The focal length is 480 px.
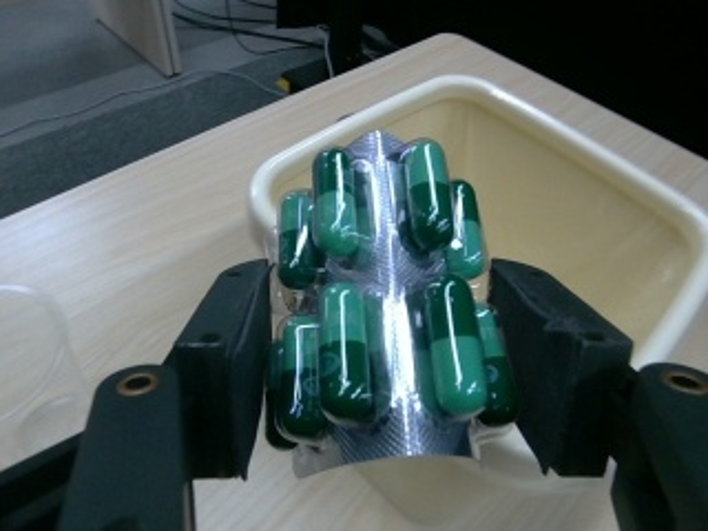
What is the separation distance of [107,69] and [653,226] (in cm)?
181.6

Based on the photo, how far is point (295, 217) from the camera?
0.326 feet

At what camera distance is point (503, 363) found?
0.087 metres

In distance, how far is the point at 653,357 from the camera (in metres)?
0.164

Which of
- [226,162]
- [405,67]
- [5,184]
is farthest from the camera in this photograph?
[5,184]

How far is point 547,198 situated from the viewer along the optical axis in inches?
10.20

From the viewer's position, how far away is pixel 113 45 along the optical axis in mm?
1710

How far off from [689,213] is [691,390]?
7.04 inches

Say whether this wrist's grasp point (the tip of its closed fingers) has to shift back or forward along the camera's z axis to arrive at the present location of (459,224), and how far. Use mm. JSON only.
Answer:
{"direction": "back", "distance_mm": 18}

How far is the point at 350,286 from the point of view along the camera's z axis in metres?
0.085

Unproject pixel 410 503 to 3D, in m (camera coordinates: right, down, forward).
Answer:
(0.029, 0.122, 0.245)

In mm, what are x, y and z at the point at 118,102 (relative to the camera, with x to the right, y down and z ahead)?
(-747, -515, 1498)

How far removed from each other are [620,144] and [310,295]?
0.509 metres

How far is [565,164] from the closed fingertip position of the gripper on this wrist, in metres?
0.171

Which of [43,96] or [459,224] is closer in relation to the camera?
[459,224]

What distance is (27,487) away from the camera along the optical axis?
0.061m

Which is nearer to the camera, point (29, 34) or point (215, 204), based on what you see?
point (215, 204)

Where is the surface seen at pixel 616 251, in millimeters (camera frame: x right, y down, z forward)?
(132, -7, 245)

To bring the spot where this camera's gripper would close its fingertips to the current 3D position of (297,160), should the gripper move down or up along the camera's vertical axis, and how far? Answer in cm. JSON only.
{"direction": "up", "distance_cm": 5.2}

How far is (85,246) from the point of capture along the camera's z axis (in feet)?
1.145

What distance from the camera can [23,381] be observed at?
11.06 inches

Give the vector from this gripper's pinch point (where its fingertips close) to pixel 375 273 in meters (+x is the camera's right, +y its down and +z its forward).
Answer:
(-0.003, -0.006, -0.024)

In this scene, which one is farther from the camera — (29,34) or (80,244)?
(29,34)

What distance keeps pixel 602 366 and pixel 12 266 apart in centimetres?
38.1

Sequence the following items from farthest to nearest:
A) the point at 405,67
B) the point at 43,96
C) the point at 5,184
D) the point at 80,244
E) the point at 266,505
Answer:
the point at 43,96, the point at 5,184, the point at 405,67, the point at 80,244, the point at 266,505

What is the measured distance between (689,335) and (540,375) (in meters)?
0.354

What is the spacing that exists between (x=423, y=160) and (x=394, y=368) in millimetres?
41
